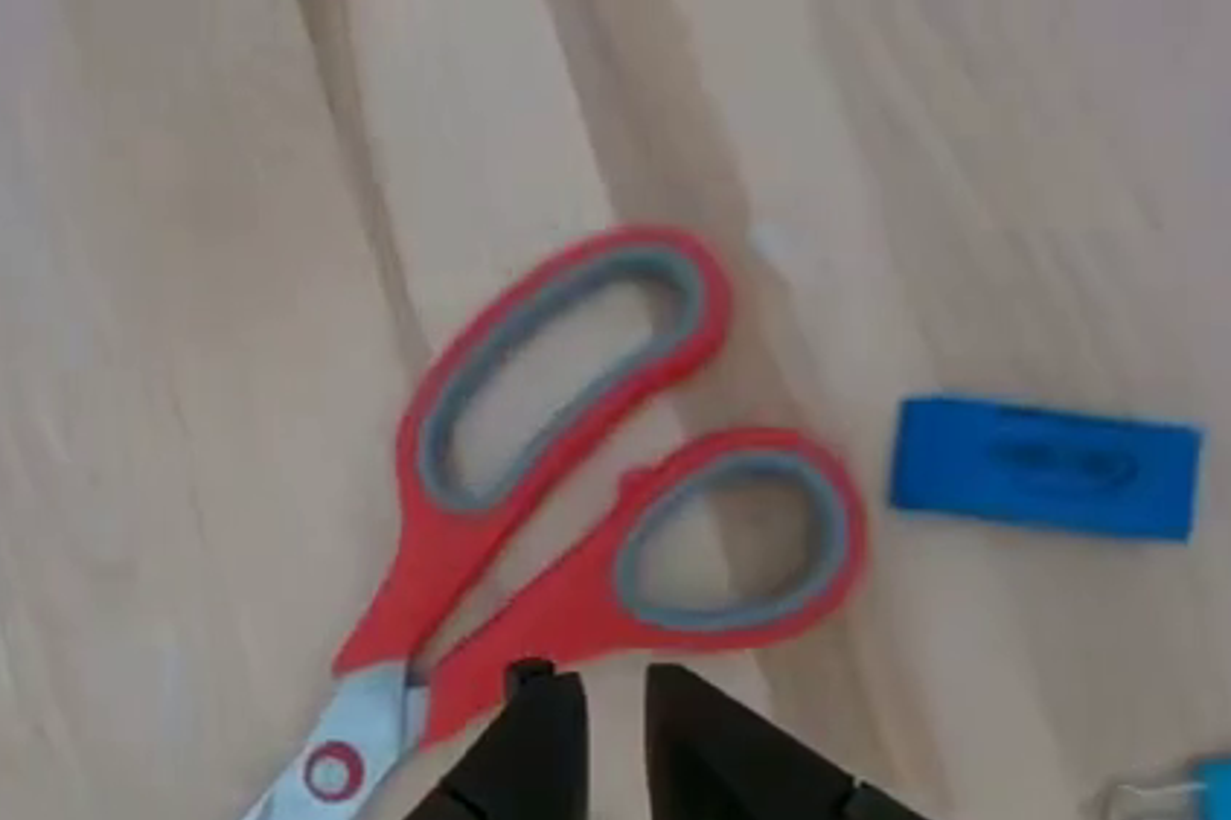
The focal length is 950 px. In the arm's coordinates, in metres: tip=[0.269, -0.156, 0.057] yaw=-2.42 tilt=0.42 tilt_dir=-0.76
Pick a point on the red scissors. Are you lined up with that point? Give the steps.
Red scissors: at (452, 551)
Going straight down, the gripper lands at: (591, 657)
Gap right in the picture ≈ -0.026 m
Gap up in the picture ≈ 0.020 m
Picture right, in the arm's axes = (cos(yaw), sin(yaw)) = (cos(-2.42), sin(-2.42)) = (-0.751, -0.661)
Picture up, in the arm's axes = (-sin(yaw), cos(yaw)) = (0.661, -0.751)
Move = gap right · picture right + gap up · picture up = -0.026 · (-0.751, -0.661) + 0.020 · (0.661, -0.751) = (0.033, 0.002) m
Target = tip + move = (0.269, -0.156) + (0.033, 0.002) = (0.302, -0.154) m
Length of the move = √(0.033² + 0.002²) = 0.033 m
Lined up (within 0.02 m)? 0.033 ≥ 0.02, so no
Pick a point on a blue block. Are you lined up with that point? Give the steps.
Blue block: at (1043, 469)
Going straight down, the gripper lands at: (591, 657)
Gap right in the picture ≈ 0.080 m
Gap up in the picture ≈ 0.033 m
Picture right, in the arm's axes = (cos(yaw), sin(yaw)) = (cos(-2.42), sin(-2.42)) = (-0.751, -0.661)
Picture up, in the arm's axes = (-sin(yaw), cos(yaw)) = (0.661, -0.751)
Move = gap right · picture right + gap up · picture up = 0.080 · (-0.751, -0.661) + 0.033 · (0.661, -0.751) = (-0.038, -0.078) m
Target = tip + move = (0.269, -0.156) + (-0.038, -0.078) = (0.231, -0.234) m
Length of the move = √((-0.038)² + (-0.078)²) = 0.087 m
Lined up (within 0.02 m)? 0.087 ≥ 0.02, so no
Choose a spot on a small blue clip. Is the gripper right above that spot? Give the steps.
Small blue clip: at (1209, 804)
Going straight down, the gripper lands at: (591, 657)
Gap right in the picture ≈ 0.110 m
Gap up in the picture ≈ -0.026 m
Picture right, in the arm's axes = (cos(yaw), sin(yaw)) = (cos(-2.42), sin(-2.42)) = (-0.751, -0.661)
Picture up, in the arm's axes = (-sin(yaw), cos(yaw)) = (0.661, -0.751)
Move = gap right · picture right + gap up · picture up = 0.110 · (-0.751, -0.661) + (-0.026) · (0.661, -0.751) = (-0.100, -0.053) m
Target = tip + move = (0.269, -0.156) + (-0.100, -0.053) = (0.169, -0.209) m
Length of the move = √((-0.100)² + (-0.053)²) = 0.113 m
Lined up (within 0.02 m)? 0.113 ≥ 0.02, so no
